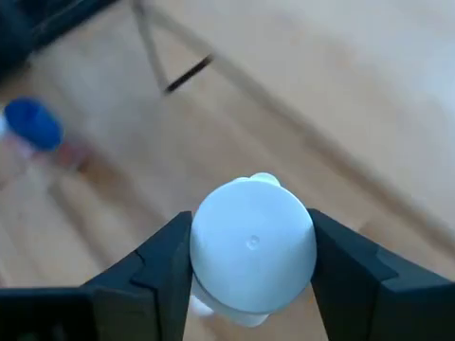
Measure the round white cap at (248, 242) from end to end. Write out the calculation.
True size ≈ 3.8 cm
Edge pixels: (204, 201), (301, 290)
Size in the image = √((301 − 204)² + (290 − 201)²) = 132 px
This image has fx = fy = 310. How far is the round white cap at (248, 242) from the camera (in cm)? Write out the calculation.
Depth = focal length × true size / size in the image = 310 × 3.8 / 132 = 8.9 cm
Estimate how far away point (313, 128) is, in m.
0.214
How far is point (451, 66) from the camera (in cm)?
22.6
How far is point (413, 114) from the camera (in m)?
0.212
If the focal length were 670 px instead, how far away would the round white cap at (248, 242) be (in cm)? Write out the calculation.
Depth = focal length × true size / size in the image = 670 × 3.8 / 132 = 19.3 cm
